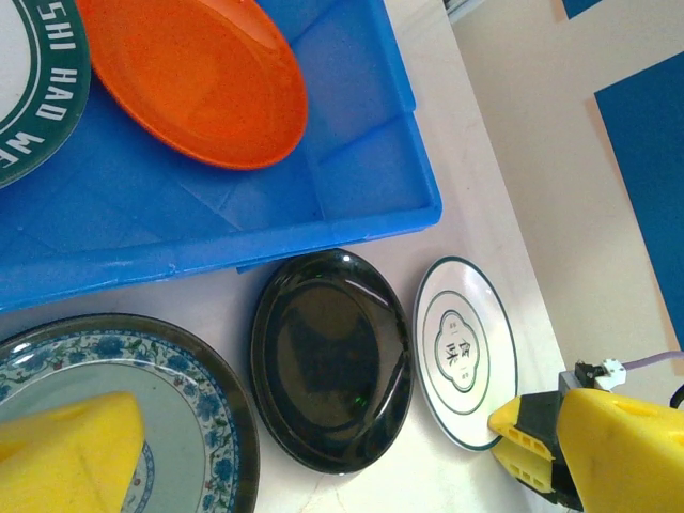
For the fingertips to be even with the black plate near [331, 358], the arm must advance 16.4 cm.
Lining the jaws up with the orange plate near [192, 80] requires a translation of 9.9 cm to the left and 5.7 cm up.
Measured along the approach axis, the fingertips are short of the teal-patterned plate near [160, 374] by 9.7 cm.
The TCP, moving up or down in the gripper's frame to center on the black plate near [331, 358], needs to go 12.0 cm down.
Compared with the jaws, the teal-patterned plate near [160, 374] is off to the left.
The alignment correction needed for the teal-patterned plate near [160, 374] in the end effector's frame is 9.6 cm to the left and 7.6 cm down.
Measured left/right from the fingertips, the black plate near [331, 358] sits 1.0 cm to the left.
